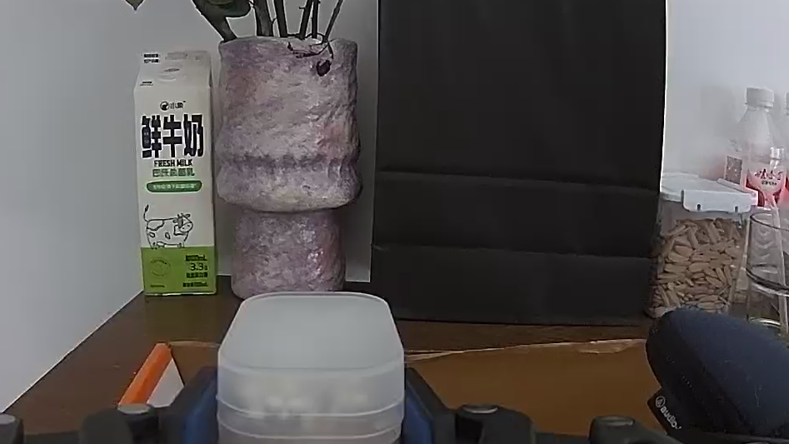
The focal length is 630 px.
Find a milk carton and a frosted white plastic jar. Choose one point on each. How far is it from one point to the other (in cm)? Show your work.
Milk carton: at (174, 178), depth ~ 57.8 cm
Frosted white plastic jar: at (309, 404), depth ~ 11.5 cm
Difference in the image plane ~ 15.0 cm
Depth difference = 57.8 - 11.5 = 46.3 cm
Straight-line distance = sqrt(difference in the image plane**2 + depth difference**2) = sqrt(15.0**2 + 46.3**2) = 48.7 cm
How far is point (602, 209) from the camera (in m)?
0.501
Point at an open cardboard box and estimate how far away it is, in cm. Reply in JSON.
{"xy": [523, 361], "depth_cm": 31.8}
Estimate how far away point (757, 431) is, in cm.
13.3
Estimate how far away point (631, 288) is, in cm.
51.0
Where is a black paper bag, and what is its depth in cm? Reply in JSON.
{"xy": [519, 136], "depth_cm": 50.8}
